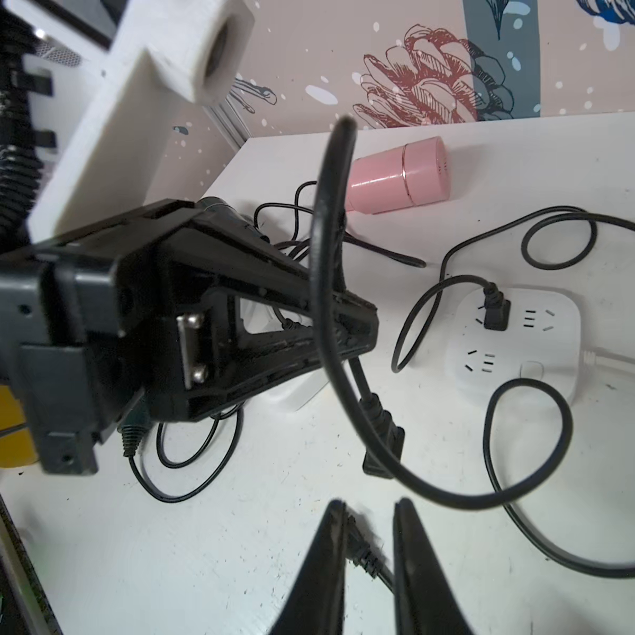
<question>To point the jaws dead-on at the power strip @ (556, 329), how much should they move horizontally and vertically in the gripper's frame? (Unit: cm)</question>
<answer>The gripper should go 14.5 cm to the right and 4.7 cm down.</answer>
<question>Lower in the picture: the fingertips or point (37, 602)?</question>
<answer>In the picture, point (37, 602) appears lower than the fingertips.</answer>
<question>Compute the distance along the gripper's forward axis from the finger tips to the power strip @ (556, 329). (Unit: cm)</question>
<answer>Looks like 18.2 cm.</answer>
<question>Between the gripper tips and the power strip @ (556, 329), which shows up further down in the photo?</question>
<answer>In the photo, the gripper tips appear further down.</answer>
